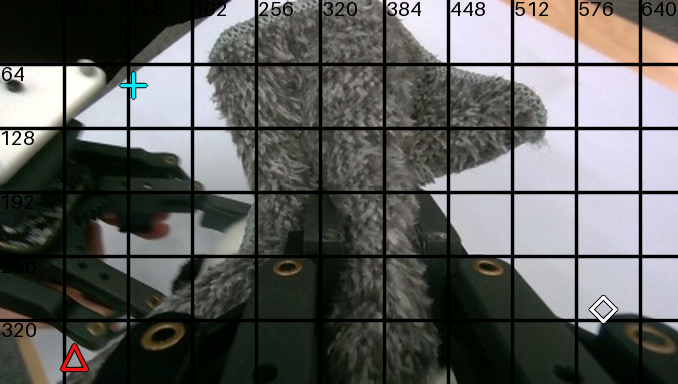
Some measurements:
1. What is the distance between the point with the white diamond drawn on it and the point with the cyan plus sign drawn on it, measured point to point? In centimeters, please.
43.9 centimeters
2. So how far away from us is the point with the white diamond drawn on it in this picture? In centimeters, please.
22.1 centimeters
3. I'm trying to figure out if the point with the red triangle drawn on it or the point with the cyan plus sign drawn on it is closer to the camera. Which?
the point with the red triangle drawn on it
